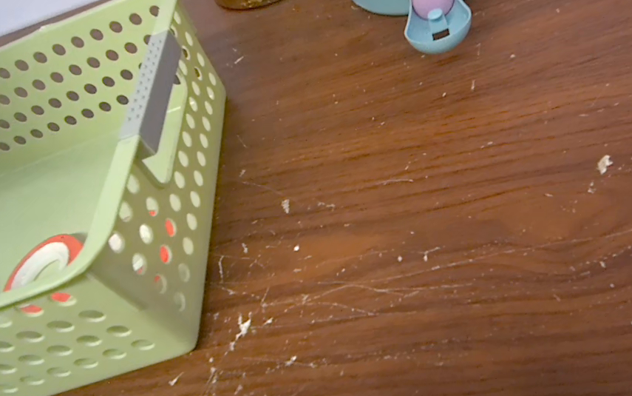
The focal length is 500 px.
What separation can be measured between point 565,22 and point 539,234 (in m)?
0.148

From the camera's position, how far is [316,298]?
0.811 ft

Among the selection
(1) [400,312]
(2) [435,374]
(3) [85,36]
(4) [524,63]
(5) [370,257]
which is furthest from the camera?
(3) [85,36]

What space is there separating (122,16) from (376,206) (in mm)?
212

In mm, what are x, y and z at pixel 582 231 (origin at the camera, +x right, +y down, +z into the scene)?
(120, 14, 215)

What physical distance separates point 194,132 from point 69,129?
0.157 meters

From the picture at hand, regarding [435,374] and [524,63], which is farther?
[524,63]

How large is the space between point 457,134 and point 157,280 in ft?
0.561

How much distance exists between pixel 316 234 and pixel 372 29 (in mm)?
170

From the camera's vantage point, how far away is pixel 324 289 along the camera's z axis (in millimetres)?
248

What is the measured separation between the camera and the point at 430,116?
28.9 centimetres

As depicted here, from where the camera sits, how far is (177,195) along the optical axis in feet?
0.852

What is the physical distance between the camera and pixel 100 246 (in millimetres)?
191

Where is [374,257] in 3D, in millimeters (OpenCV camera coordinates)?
(31, 27, 248)

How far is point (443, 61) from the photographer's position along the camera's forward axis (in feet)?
1.033

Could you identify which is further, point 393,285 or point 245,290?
point 245,290

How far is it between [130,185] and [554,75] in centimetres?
23.0

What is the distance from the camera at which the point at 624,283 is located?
0.196 metres

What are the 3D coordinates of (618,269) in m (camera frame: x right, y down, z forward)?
(0.126, 0.028, 0.200)

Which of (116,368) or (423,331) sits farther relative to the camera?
(116,368)

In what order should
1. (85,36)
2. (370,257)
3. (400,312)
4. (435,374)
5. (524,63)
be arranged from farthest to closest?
(85,36), (524,63), (370,257), (400,312), (435,374)

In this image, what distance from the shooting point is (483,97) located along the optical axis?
0.928 feet

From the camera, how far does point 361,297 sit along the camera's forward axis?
23.9 cm
